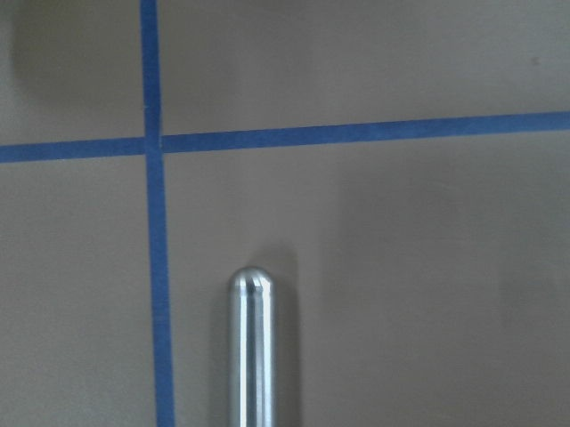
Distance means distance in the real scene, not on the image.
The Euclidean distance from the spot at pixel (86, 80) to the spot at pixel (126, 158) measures 4.9 centimeters.
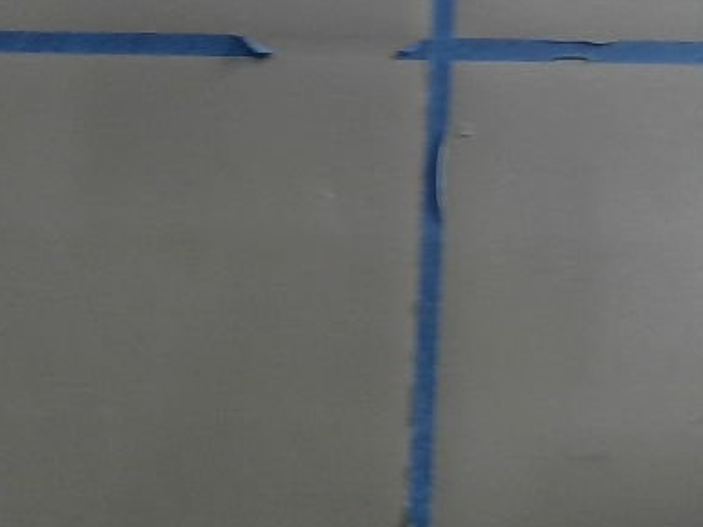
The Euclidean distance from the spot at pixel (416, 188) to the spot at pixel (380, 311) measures 5.5 centimeters.
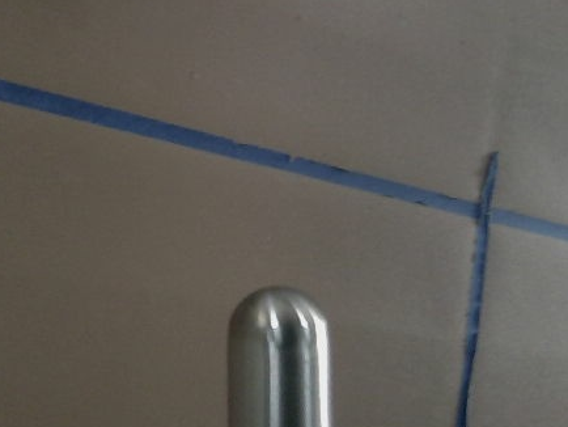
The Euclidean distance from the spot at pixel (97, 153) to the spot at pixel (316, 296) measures 13.7 centimeters.
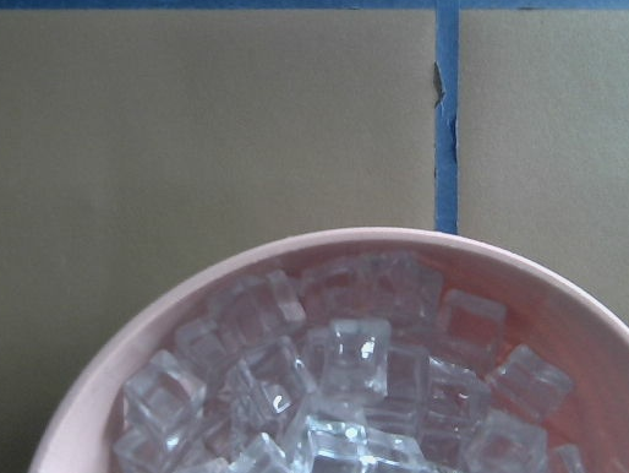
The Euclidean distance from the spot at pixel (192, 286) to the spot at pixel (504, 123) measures 16.9 centimeters.
